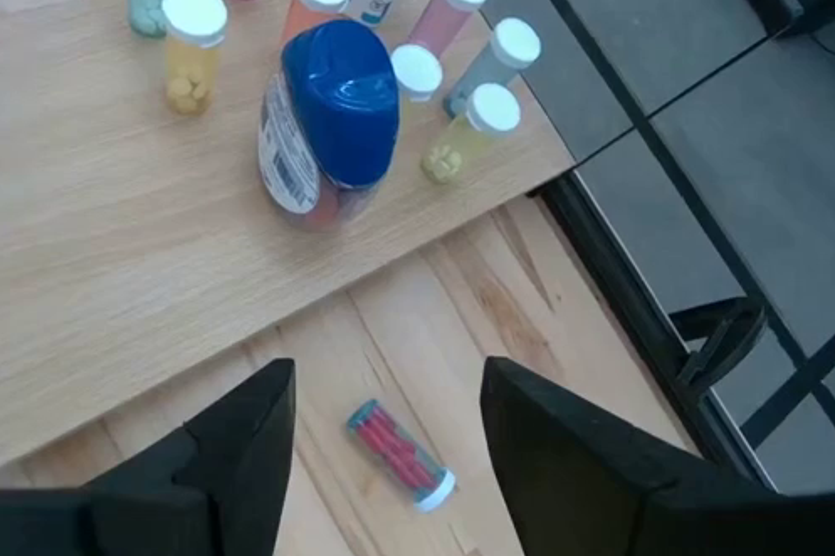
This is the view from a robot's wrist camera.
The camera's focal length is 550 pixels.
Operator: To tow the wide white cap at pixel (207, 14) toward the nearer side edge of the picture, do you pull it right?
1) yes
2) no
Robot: 2) no
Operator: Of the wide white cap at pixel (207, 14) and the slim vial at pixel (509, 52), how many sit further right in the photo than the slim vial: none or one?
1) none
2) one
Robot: 1) none
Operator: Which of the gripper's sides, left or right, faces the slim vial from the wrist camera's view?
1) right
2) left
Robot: 1) right
